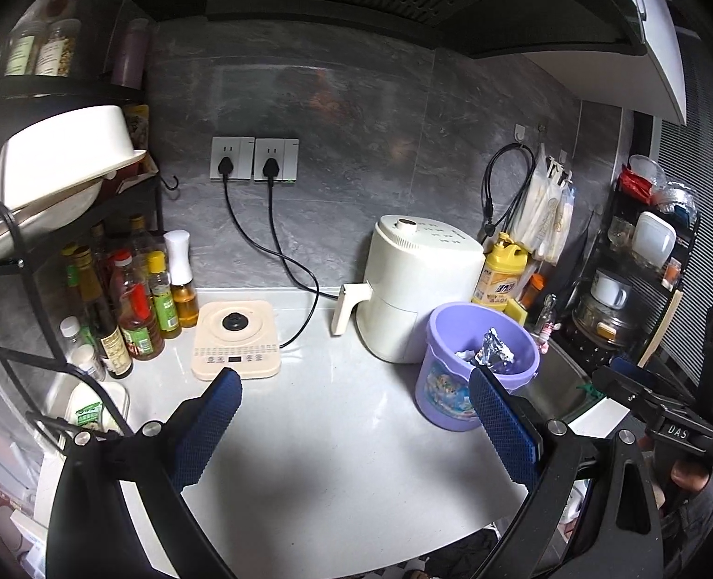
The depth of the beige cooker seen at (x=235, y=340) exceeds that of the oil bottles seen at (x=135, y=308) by 11.8 cm.
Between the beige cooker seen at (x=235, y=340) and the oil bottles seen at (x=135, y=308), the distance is 20.6 cm.
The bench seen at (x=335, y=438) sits 39.8 cm from the camera.
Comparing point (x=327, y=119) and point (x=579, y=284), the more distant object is point (x=579, y=284).
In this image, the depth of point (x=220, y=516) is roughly 24.8 cm.
